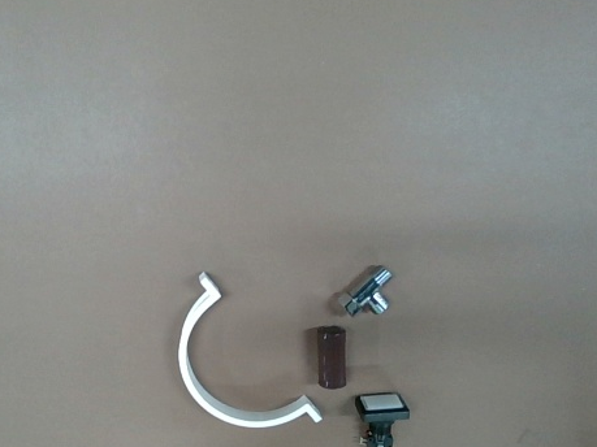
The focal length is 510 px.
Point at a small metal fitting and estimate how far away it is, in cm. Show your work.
Location: (366, 295)
Endpoints: (350, 315), (391, 275)
Size in the image = √((391 − 350)² + (315 − 275)²) = 57 px
Physical size ≈ 5.7 cm
Distance from the camera = focal length × physical size ÷ size in the image = 510 × 5.7 ÷ 57 = 51.0 cm
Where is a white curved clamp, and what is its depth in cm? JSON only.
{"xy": [299, 408], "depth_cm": 53.5}
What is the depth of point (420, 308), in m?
0.536
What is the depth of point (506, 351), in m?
0.551
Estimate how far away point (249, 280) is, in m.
0.523
